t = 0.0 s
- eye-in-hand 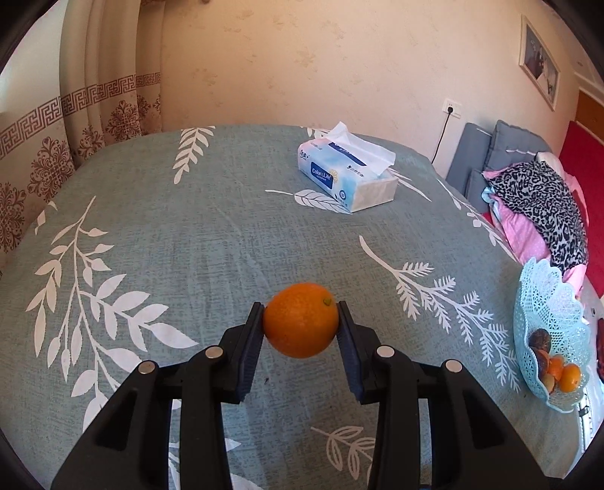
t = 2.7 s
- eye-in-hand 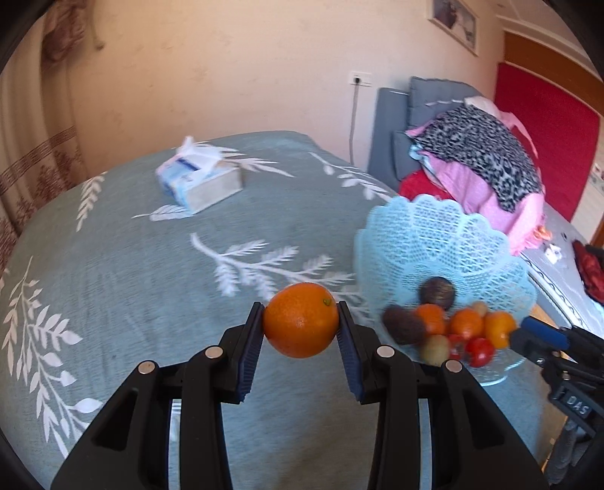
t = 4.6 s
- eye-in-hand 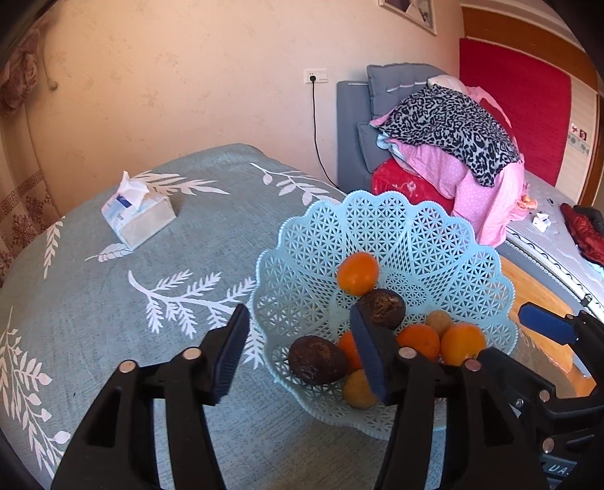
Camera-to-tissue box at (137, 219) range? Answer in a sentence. From where the picture was taken, the tissue box at (137, 219) is about 0.262 m away.
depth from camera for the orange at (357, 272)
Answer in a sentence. The distance from the camera to the orange at (357, 272) comes out to 0.180 m.
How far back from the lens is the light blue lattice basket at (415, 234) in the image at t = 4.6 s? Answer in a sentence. Along the camera's viewing axis, the light blue lattice basket at (415, 234) in the image at t = 4.6 s is 0.221 m out.
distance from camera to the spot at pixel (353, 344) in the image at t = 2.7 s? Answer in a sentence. The spot at pixel (353, 344) in the image at t = 2.7 s lies at roughly 0.084 m from the camera.
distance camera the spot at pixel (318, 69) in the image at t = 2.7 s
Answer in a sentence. Looking through the camera, the spot at pixel (318, 69) in the image at t = 2.7 s is about 0.961 m away.
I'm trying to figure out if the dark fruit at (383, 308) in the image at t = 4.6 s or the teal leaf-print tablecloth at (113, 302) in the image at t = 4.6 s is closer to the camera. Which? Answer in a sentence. Measured from the camera, the closer of the dark fruit at (383, 308) in the image at t = 4.6 s and the teal leaf-print tablecloth at (113, 302) in the image at t = 4.6 s is the dark fruit.
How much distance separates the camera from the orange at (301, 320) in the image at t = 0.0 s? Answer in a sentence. In camera coordinates, the orange at (301, 320) in the image at t = 0.0 s has a depth of 0.098 m.
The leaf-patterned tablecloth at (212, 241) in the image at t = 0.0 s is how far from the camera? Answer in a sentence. The distance from the camera to the leaf-patterned tablecloth at (212, 241) in the image at t = 0.0 s is 0.218 m.
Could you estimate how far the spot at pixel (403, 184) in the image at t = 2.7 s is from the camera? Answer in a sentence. Relative to the camera, the spot at pixel (403, 184) in the image at t = 2.7 s sits at a depth of 1.329 m.
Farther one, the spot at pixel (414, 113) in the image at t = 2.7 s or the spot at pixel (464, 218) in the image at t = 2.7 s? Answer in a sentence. In terms of distance to the camera, between the spot at pixel (414, 113) in the image at t = 2.7 s and the spot at pixel (464, 218) in the image at t = 2.7 s the larger belongs to the spot at pixel (414, 113) in the image at t = 2.7 s.
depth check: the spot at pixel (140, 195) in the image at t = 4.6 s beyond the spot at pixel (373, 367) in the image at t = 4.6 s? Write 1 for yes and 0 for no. 1
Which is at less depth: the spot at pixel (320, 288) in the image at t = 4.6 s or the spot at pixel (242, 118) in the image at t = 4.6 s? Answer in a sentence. Depth-wise, of the spot at pixel (320, 288) in the image at t = 4.6 s and the spot at pixel (242, 118) in the image at t = 4.6 s, the nearer is the spot at pixel (320, 288) in the image at t = 4.6 s.
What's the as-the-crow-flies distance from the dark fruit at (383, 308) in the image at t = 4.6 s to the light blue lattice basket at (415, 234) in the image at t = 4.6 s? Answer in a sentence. The Euclidean distance from the dark fruit at (383, 308) in the image at t = 4.6 s to the light blue lattice basket at (415, 234) in the image at t = 4.6 s measures 0.098 m.
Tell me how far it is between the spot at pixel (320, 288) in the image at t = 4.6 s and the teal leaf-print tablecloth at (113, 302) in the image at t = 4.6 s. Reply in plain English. Straight-line distance, the spot at pixel (320, 288) in the image at t = 4.6 s to the teal leaf-print tablecloth at (113, 302) in the image at t = 4.6 s: 0.241 m.
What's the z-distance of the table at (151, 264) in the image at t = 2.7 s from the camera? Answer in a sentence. The camera depth at the table at (151, 264) in the image at t = 2.7 s is 0.233 m.
